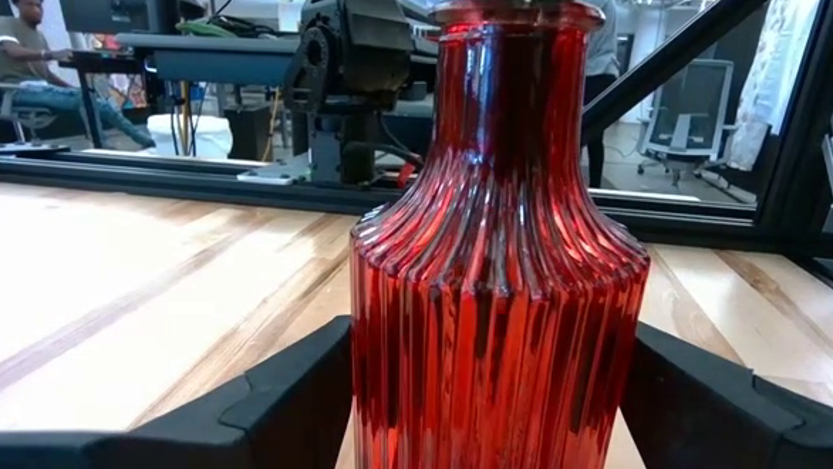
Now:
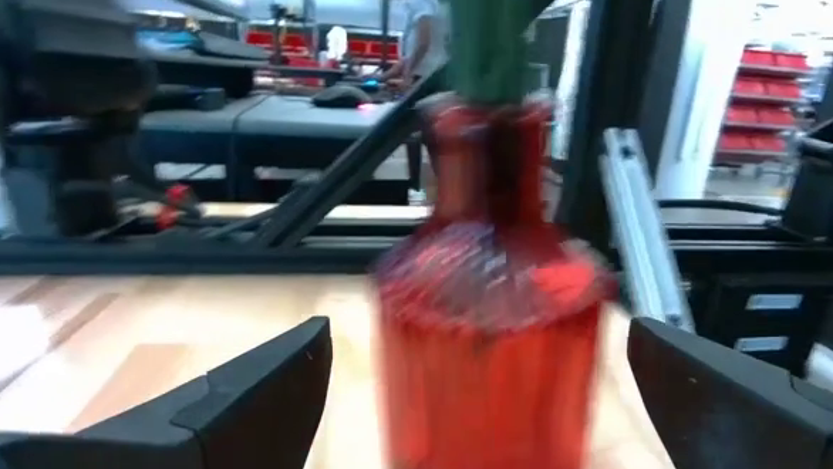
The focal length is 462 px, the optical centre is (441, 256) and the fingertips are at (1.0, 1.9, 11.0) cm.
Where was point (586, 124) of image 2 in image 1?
[808, 106]
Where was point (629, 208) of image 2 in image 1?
out of view
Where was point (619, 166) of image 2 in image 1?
out of view
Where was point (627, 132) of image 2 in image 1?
out of view
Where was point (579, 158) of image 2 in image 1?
[797, 140]
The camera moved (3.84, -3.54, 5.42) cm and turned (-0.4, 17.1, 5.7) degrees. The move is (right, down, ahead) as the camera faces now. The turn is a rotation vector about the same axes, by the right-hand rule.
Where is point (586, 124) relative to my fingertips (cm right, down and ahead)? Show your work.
Same point in image 1: (808, 106)
Lens distortion: small, but the point shifts too little to triangulate reliably
Depth by eye: about 31.6 cm
Right of the camera = (x - centre x) * depth / focal length = (586 - 441) * 31.6 / 462 = 9.9 cm
Down from the camera = (y - centre y) * depth / focal length = (124 - 256) * 31.6 / 462 = -9.0 cm
From the fingertips = (right, down, depth) - fingertips = (9.9, -9.0, 31.6) - (1.0, 1.9, 11.0) = (8.9, -10.9, 20.6) cm
Would closing now pinch that exact spot? no
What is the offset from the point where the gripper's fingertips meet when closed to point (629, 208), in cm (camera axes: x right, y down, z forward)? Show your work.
Same point in image 1: out of view, so can't triangulate
Depth by eye: about 29.8 cm
Right of the camera = (x - centre x) * depth / focal length = (629 - 441) * 29.8 / 462 = 12.1 cm
Down from the camera = (y - centre y) * depth / focal length = (208 - 256) * 29.8 / 462 = -3.1 cm
From the fingertips = (right, down, depth) - fingertips = (12.1, -3.1, 29.8) - (1.0, 1.9, 11.0) = (11.1, -5.0, 18.8) cm
Would closing now pinch that exact spot? no
